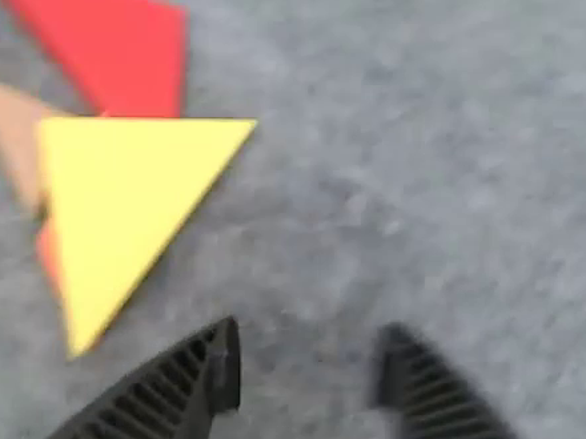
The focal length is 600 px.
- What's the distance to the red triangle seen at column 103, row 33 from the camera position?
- 19.9 cm
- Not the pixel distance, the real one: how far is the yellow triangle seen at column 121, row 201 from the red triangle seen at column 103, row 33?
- 6.1 cm
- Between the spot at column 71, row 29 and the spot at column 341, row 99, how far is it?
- 10.5 cm
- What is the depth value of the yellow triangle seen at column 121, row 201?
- 17.8 cm
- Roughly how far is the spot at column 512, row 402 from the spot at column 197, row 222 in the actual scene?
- 14.4 cm
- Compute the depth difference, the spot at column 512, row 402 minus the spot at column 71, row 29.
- 5.0 cm
